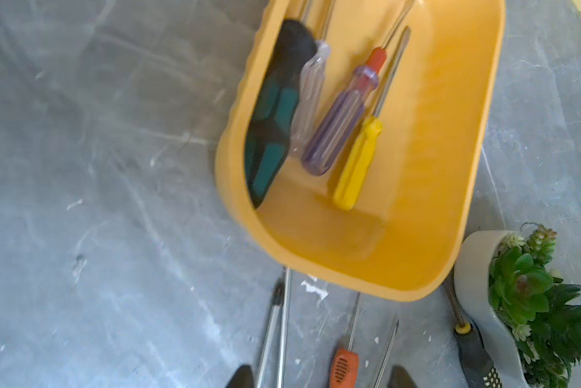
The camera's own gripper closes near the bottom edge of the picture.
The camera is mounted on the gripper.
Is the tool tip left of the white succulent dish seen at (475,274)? yes
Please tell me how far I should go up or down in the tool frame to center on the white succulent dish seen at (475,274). down 111 millimeters
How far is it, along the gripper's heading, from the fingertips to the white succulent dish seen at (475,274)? 177 millimeters
